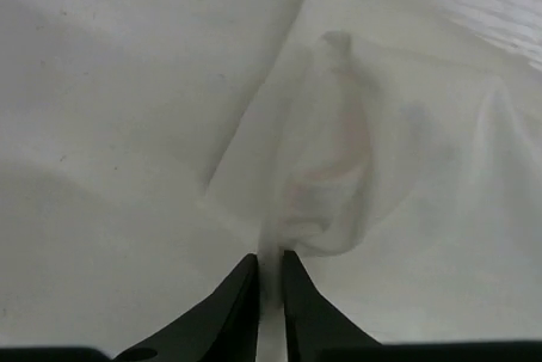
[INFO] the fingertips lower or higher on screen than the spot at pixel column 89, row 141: Lower.
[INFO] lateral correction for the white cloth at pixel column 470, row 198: Right.
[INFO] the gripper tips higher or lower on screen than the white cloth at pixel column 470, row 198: Lower.
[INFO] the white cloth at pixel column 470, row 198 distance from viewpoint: 18.6 cm.
